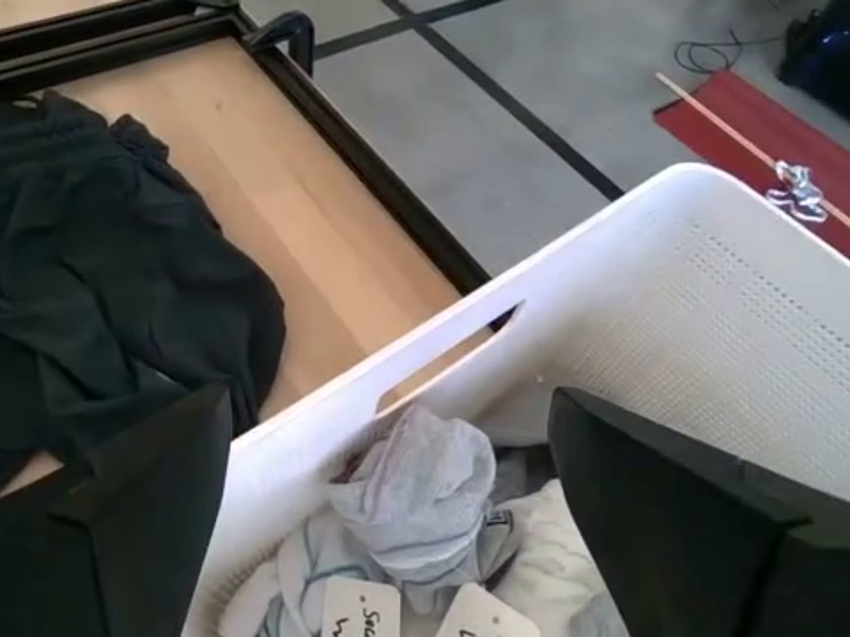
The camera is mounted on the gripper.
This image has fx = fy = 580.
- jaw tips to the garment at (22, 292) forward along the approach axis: 26.3 centimetres
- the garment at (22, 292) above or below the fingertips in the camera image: above
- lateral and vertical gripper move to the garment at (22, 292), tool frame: left: 22.1 centimetres, down: 6.2 centimetres
